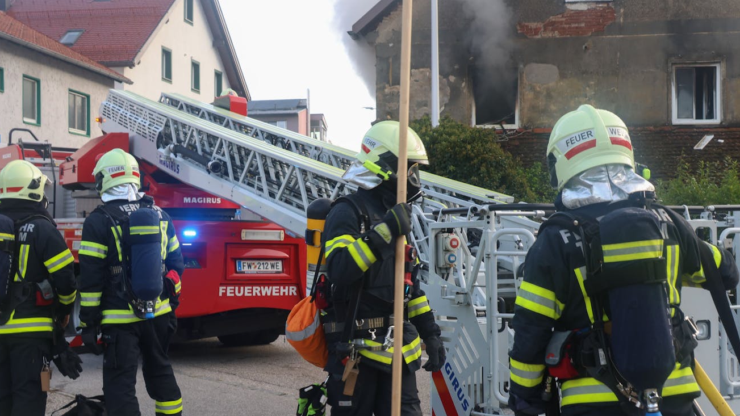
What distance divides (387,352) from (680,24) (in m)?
15.7

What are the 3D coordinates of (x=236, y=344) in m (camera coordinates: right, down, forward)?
(-1.55, 1.58, 9.39)

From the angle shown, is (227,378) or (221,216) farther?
(221,216)

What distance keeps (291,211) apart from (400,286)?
4.86 meters

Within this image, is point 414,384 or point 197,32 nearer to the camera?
point 414,384

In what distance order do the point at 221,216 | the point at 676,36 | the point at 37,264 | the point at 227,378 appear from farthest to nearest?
the point at 676,36, the point at 221,216, the point at 227,378, the point at 37,264

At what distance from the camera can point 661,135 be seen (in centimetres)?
1706

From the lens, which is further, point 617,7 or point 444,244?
point 617,7

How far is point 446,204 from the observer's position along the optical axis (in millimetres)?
8594

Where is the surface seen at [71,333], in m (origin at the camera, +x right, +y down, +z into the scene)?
(-2.85, 1.21, 7.77)

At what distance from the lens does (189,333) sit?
324 inches

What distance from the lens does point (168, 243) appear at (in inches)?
209

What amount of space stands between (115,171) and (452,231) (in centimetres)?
215

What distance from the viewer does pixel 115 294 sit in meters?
4.92

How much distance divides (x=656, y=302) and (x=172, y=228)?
11.7ft

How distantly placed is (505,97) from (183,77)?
702 inches

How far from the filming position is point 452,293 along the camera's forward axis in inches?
192

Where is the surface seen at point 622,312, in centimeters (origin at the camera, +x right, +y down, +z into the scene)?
(77, 32, 247)

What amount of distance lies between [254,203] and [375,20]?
1065 cm

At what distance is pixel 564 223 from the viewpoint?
104 inches

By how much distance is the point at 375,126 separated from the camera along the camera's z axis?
3854mm

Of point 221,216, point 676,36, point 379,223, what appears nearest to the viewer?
point 379,223

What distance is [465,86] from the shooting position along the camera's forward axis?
17792 mm
